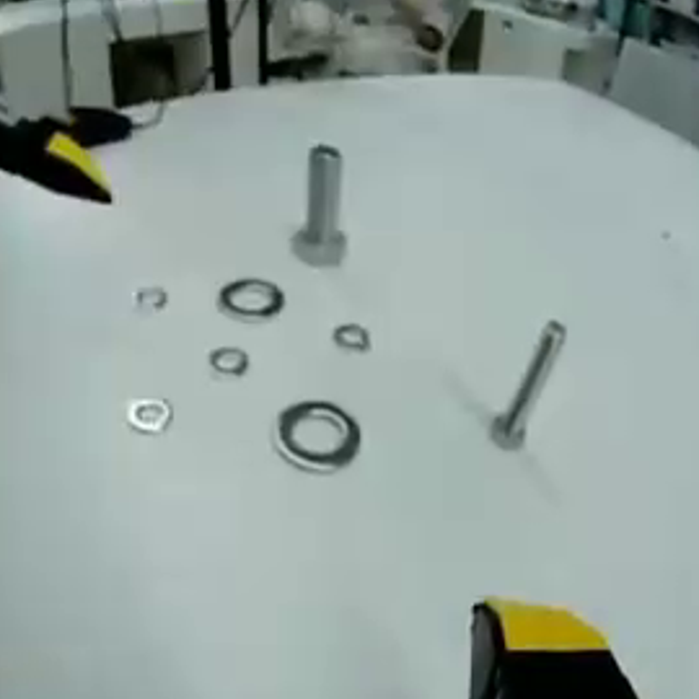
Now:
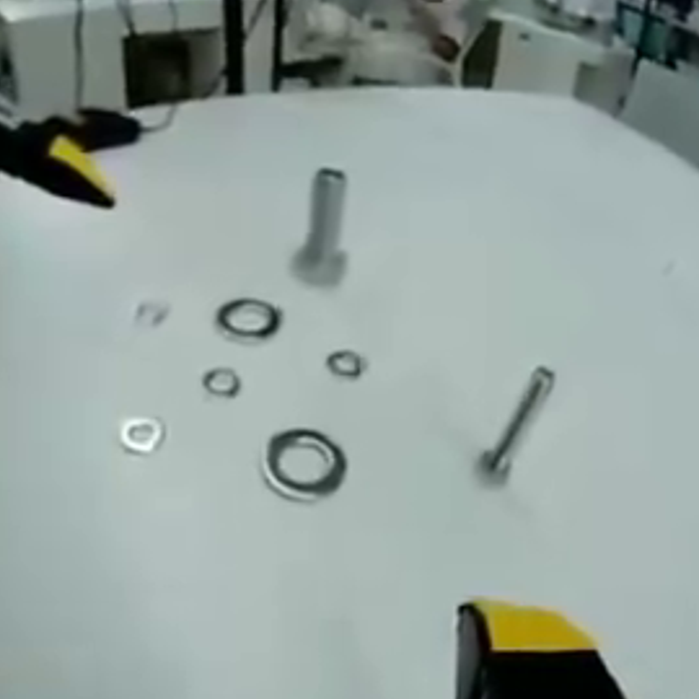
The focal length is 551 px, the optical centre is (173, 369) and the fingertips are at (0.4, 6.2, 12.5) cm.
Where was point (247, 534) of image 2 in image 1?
[258, 510]
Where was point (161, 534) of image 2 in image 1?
[173, 513]
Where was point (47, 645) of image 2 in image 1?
[54, 635]
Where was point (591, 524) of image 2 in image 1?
[606, 485]
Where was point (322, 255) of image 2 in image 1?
[321, 235]
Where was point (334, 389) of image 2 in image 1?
[342, 361]
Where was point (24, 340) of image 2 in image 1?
[26, 330]
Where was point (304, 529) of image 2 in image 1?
[317, 502]
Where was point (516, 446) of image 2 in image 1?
[529, 409]
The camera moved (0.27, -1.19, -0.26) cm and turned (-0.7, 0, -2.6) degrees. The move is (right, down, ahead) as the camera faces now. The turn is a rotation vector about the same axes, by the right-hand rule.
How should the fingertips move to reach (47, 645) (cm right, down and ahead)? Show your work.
Same point in image 1: (54, 635)
Lens distortion: too large to triangulate
Depth by eye ≈ 17.2 cm
Right of the camera ≈ -4.4 cm
Down from the camera ≈ 9.7 cm
From the fingertips = (right, down, depth) - fingertips = (-4.4, 9.7, 17.2) - (0.4, 6.2, 12.5) = (-4.8, 3.5, 4.7) cm
Would the fingertips close on that exact spot? no
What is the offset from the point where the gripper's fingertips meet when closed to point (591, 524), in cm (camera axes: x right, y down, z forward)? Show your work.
Same point in image 1: (606, 485)
Lens distortion: too large to triangulate
Depth by eye ≈ 18.7 cm
Right of the camera ≈ 18.8 cm
Down from the camera ≈ 7.0 cm
From the fingertips = (right, down, depth) - fingertips = (18.8, 7.0, 18.7) - (0.4, 6.2, 12.5) = (18.4, 0.8, 6.2) cm
Would the fingertips close on that exact spot? no
